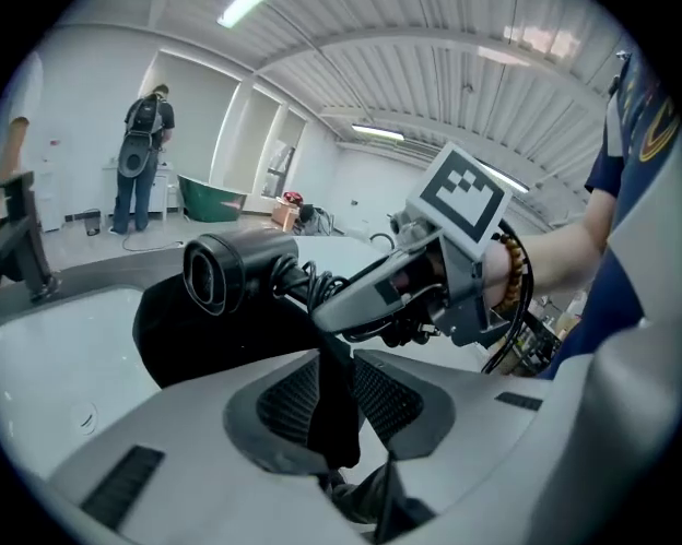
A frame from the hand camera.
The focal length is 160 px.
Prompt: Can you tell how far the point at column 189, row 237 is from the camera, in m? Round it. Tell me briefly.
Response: Approximately 1.7 m.

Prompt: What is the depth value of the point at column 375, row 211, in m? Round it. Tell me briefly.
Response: Roughly 4.5 m.

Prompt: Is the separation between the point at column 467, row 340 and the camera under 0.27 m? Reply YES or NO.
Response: YES

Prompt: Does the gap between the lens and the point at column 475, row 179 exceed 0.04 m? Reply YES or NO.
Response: YES

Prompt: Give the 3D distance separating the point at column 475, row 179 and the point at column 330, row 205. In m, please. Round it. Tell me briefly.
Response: 5.4 m

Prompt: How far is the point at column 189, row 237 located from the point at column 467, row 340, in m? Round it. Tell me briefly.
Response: Approximately 2.7 m.

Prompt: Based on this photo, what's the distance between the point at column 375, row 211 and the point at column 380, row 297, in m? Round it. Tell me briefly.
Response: Just about 4.8 m.

